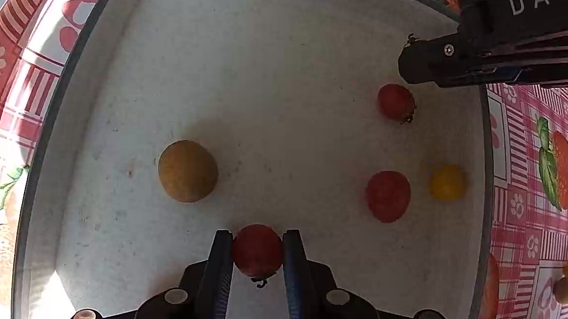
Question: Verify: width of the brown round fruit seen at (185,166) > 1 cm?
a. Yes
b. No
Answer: a

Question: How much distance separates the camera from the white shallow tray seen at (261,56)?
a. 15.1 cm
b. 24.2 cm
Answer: a

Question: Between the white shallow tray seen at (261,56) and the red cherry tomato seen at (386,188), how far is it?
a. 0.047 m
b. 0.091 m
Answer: b

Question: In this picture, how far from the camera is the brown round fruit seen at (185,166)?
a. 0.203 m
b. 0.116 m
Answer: b

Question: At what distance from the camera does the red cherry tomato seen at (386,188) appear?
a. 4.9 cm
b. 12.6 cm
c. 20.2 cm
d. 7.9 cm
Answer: b

